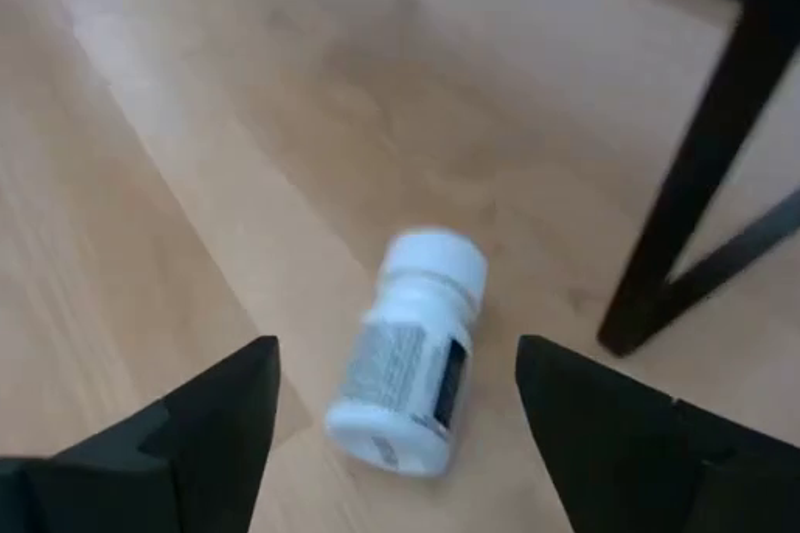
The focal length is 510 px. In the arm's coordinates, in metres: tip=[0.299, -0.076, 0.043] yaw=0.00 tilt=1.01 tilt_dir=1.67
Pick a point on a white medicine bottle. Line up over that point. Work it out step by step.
White medicine bottle: at (412, 372)
Going straight down, the gripper lands at: (405, 397)
Error right in the image: about 0.002 m
Error up in the image: about 0.007 m
Image right, in the arm's axes = (cos(yaw), sin(yaw)) = (cos(0.00), sin(0.00)) = (1.000, 0.000)
Image up, in the arm's axes = (-sin(yaw), cos(yaw)) = (0.000, 1.000)
Move = error right * image right + error up * image up = 0.002 * (1.000, 0.000) + 0.007 * (0.000, 1.000) = (0.002, 0.007) m
New position = tip + move = (0.299, -0.076) + (0.002, 0.007) = (0.301, -0.069) m
Distance to move = sqrt(0.002^2 + 0.007^2) = 0.007 m
Lined up already (within 0.02 m)? 0.007 < 0.02, so yes
